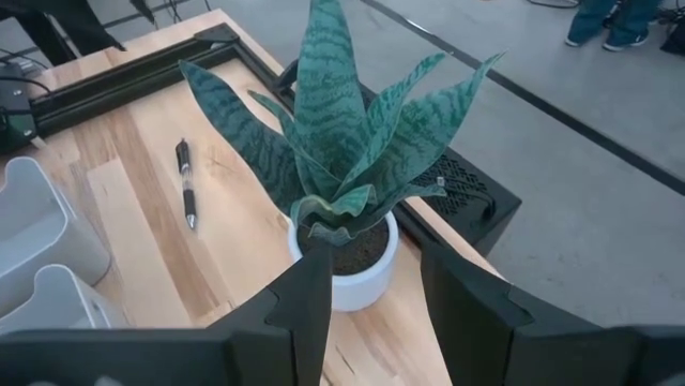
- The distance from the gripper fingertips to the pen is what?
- 426 mm
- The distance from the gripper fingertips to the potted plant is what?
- 134 mm
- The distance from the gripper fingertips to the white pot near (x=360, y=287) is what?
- 189 mm
